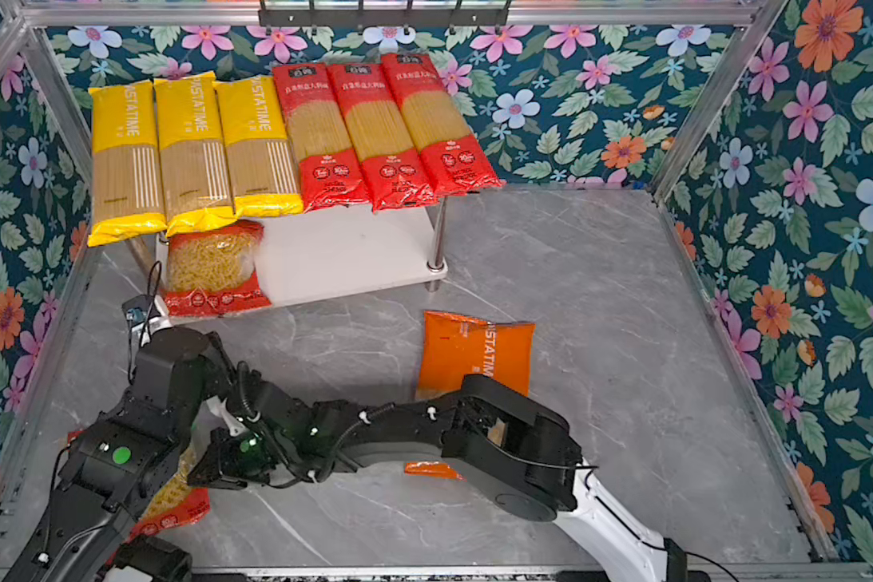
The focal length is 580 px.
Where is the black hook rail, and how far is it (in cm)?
(311, 18), 93.6 cm
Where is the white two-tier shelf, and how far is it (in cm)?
(307, 258), 102.4 cm
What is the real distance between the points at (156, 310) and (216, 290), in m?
0.266
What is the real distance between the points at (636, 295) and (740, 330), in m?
0.183
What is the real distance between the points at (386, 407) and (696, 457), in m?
0.559
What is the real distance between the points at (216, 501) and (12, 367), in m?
0.425
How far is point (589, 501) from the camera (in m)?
0.580
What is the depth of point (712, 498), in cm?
84.8
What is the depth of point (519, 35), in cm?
100.3
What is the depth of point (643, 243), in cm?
114.5
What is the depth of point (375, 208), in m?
0.708
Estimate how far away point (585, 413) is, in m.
0.922
